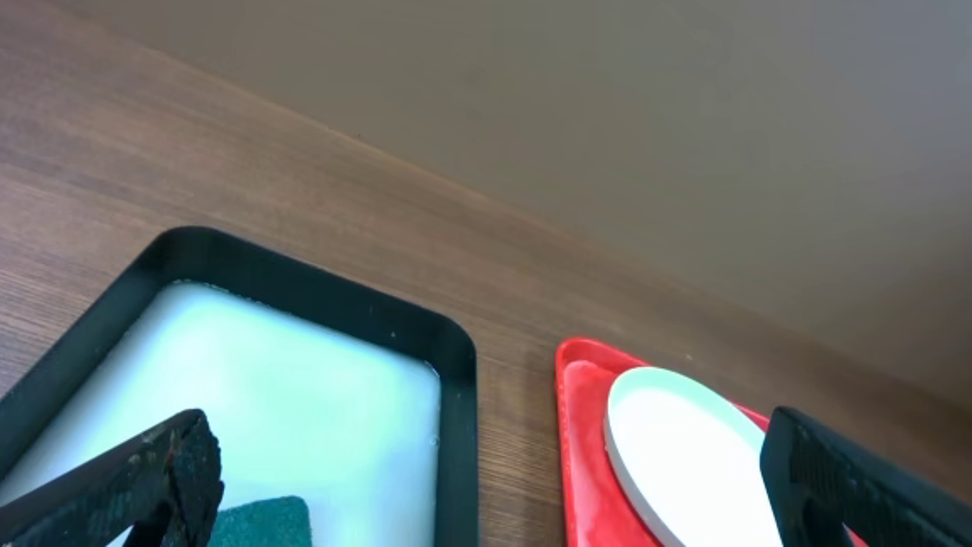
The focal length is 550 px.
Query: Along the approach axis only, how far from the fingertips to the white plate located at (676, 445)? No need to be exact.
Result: Approximately 23 cm.
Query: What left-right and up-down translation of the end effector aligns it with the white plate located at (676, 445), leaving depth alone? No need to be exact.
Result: 14 cm to the right and 24 cm down.
